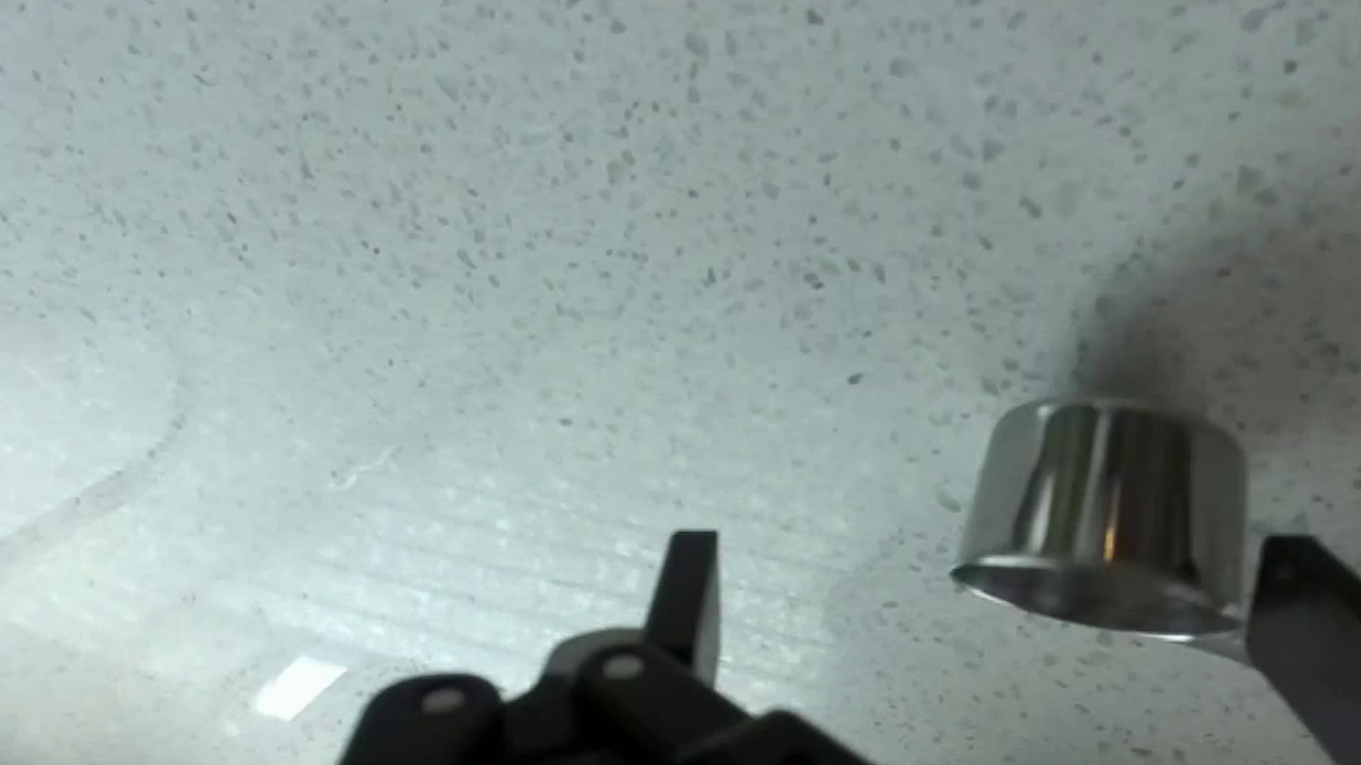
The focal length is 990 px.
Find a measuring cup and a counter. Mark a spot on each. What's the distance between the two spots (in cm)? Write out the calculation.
Measuring cup: pixel (1103, 513), depth ≈ 16.7 cm
Counter: pixel (463, 218), depth ≈ 23.7 cm
Gap across the image ≈ 14.7 cm
Depth gap = 23.7 - 16.7 = 7.0 cm
Straight-line distance = sqrt(gap across the image^2 + depth gap^2) = sqrt(14.7^2 + 7.0^2) = 16.3 cm
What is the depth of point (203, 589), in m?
0.368
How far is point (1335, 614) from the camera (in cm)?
13.6
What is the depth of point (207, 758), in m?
0.442
